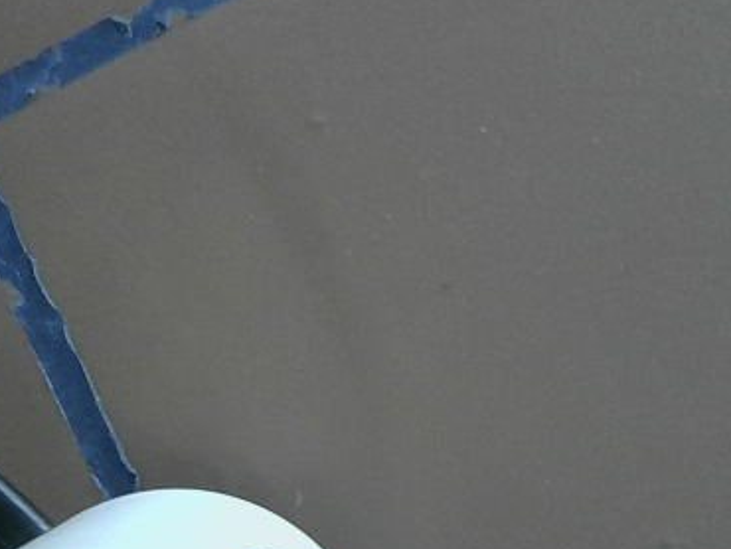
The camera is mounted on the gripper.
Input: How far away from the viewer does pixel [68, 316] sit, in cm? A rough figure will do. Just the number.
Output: 21
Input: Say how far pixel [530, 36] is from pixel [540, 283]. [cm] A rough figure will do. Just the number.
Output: 6
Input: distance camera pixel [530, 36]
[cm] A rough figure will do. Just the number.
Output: 22
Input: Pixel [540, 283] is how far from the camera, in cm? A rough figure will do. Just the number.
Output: 22
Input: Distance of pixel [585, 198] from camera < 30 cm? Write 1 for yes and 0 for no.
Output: 1
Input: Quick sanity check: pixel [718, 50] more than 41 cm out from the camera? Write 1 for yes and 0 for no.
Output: 0
